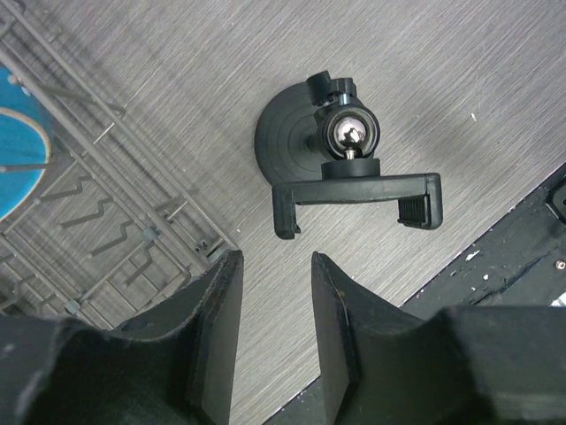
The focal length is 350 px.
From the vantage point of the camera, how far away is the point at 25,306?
13.68 inches

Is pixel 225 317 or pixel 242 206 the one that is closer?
pixel 225 317

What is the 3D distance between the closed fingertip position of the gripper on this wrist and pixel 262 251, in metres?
0.200

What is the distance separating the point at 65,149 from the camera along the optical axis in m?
0.328

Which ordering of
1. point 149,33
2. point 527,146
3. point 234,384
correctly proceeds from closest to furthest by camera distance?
point 149,33, point 527,146, point 234,384

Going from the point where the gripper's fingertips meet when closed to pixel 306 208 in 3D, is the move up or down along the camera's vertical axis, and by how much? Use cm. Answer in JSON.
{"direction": "up", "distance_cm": 2.4}

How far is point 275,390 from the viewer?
372mm

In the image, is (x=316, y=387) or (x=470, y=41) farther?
(x=316, y=387)

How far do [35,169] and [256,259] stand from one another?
19.7 centimetres

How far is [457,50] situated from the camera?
1.044 ft

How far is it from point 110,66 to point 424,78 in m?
0.292

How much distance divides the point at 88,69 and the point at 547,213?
1.526ft

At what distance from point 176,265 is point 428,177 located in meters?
0.272

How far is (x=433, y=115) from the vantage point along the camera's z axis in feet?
1.075

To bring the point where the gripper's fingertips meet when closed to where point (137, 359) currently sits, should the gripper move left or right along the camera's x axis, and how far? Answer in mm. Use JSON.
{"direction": "left", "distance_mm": 16}

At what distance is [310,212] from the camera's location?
0.341 m

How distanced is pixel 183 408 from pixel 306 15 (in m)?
0.330

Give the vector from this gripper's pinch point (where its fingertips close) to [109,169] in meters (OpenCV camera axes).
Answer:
(-0.082, -0.040, 0.020)

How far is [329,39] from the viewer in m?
0.315

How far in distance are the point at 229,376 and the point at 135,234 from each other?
0.271 meters

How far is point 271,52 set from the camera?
317 millimetres

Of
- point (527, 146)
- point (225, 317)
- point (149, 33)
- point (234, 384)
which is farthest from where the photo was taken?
point (234, 384)

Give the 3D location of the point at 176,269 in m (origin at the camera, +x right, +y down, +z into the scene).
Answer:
(-0.108, 0.056, 0.349)

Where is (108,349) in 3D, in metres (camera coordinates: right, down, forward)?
(-0.020, 0.015, 0.039)

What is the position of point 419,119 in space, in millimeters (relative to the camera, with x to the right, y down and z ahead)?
(129, -89, 328)

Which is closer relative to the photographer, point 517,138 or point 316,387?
point 517,138

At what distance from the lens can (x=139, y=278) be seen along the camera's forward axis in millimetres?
351
